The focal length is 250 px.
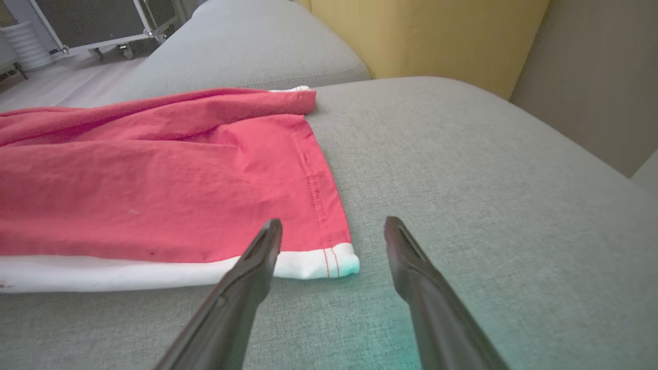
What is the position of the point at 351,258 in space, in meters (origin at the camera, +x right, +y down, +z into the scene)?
(0.012, 0.029, 0.141)

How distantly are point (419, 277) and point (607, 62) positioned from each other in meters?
0.612

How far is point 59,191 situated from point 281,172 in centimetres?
13.2

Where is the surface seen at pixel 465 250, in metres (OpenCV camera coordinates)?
(0.082, 0.027, 0.152)

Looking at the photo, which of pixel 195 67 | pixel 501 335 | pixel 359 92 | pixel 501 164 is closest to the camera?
pixel 501 335

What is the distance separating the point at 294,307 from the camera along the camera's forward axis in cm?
13.2

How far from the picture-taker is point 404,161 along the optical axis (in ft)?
0.695

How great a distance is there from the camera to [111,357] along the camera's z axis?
0.117 m

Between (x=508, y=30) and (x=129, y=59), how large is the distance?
2.655 metres

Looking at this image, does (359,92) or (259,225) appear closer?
(259,225)

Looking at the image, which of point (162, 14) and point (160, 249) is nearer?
point (160, 249)

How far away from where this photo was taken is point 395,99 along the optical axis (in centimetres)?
30.7

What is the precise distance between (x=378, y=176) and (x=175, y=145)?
0.150 metres

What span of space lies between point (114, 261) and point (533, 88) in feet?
2.438

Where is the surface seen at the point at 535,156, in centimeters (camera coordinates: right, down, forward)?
(18.3, -4.4, 22.0)

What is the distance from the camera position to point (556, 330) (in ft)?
0.398

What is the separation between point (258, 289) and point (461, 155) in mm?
205

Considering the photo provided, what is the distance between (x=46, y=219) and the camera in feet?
0.449

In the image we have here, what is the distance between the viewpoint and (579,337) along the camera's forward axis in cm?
11.9

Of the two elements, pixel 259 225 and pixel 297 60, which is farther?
pixel 297 60

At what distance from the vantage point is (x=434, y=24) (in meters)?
0.438

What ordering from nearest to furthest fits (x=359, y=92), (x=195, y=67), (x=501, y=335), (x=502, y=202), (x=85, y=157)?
(x=501, y=335) → (x=85, y=157) → (x=502, y=202) → (x=359, y=92) → (x=195, y=67)

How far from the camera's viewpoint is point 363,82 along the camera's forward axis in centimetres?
37.6
